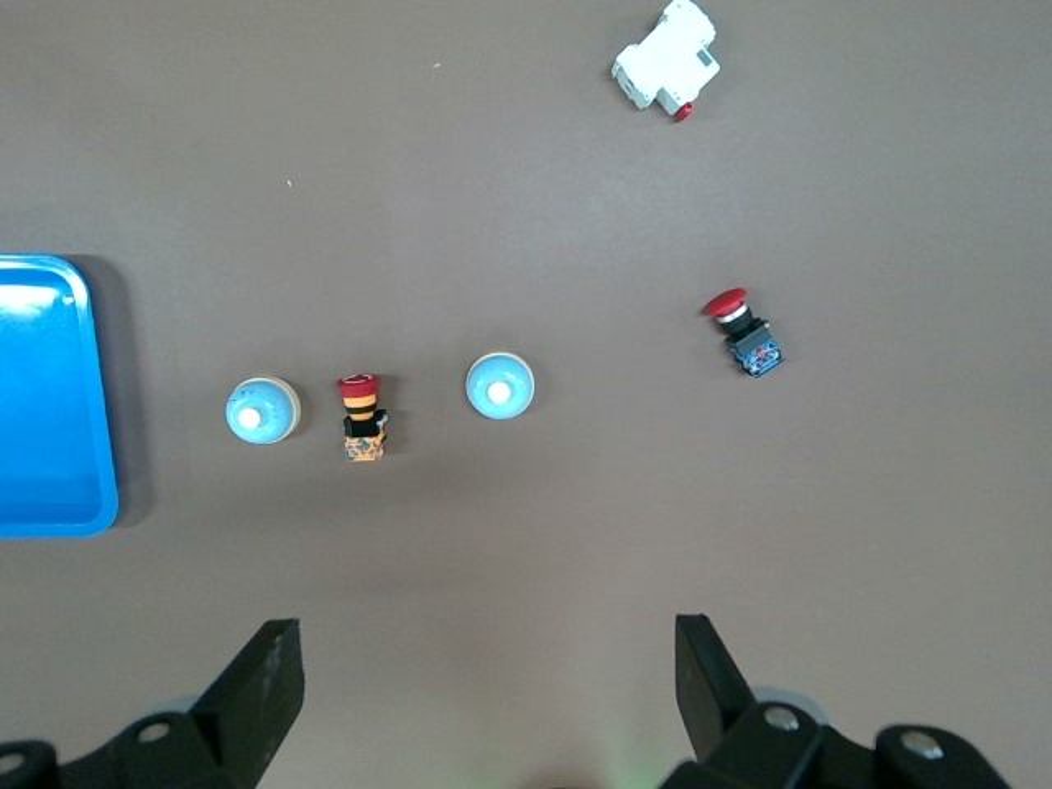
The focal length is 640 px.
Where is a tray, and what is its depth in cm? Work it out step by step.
Position in the image: (56, 456)
Endpoints: (59, 258), (59, 536)
Span in the image = 536 - 258 = 278 px
Real span: about 26.2 cm
Distance from the camera = focal length * real span / span in the image = 640 * 26.2 / 278 = 60.3 cm
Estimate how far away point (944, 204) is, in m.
0.576
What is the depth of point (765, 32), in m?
0.546
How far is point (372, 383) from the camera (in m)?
0.579
